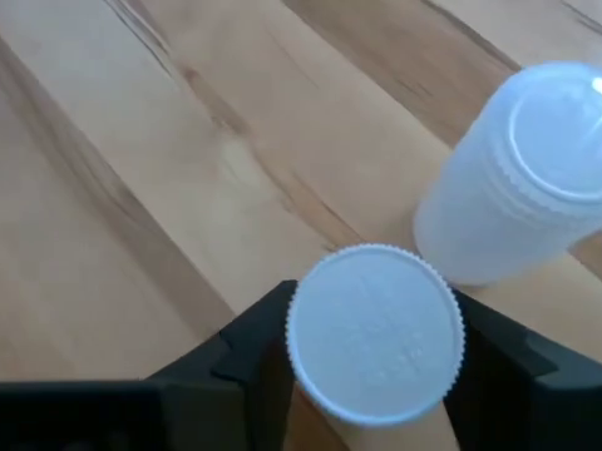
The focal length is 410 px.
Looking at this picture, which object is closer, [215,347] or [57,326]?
[215,347]

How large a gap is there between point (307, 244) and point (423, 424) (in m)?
0.060

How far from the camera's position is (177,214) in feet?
0.431

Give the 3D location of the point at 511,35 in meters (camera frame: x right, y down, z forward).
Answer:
(0.079, -0.072, 0.146)

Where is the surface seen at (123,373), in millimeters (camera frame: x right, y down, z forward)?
(-50, 42, 118)

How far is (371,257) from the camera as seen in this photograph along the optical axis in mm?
61

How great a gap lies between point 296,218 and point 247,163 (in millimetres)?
25

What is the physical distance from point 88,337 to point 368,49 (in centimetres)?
13.3

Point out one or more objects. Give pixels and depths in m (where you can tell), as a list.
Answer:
- capped bottle [375,328]: 0.058 m
- clear bottle [539,168]

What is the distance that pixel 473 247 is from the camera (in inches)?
3.58

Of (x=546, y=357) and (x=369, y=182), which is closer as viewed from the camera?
(x=546, y=357)

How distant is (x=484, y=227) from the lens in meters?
0.082

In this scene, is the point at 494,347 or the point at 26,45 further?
the point at 26,45

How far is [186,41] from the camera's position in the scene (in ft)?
0.500

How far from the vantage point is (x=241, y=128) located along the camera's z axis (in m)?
0.140

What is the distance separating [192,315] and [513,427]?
8.9 cm

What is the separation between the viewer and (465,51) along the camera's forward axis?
0.476 feet

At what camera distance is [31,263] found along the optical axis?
12.9 centimetres
